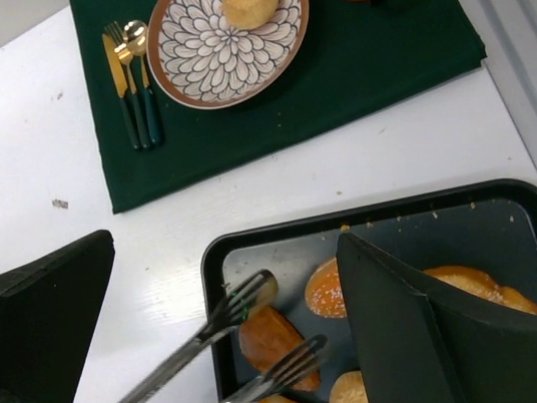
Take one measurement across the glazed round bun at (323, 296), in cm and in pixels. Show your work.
Actual span: about 4.7 cm
Edge pixels: (318, 267), (327, 317)
Span in the image = sqrt((327 - 318)^2 + (317 - 267)^2) = 51 px
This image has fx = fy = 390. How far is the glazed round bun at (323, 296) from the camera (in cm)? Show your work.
Depth = focal length * actual span / span in the image = 390 * 4.7 / 51 = 35.9 cm
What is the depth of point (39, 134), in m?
0.60
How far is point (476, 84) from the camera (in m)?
0.39
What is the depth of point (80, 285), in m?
0.12
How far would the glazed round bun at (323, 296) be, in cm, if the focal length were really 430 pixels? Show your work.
Depth = focal length * actual span / span in the image = 430 * 4.7 / 51 = 39.6 cm
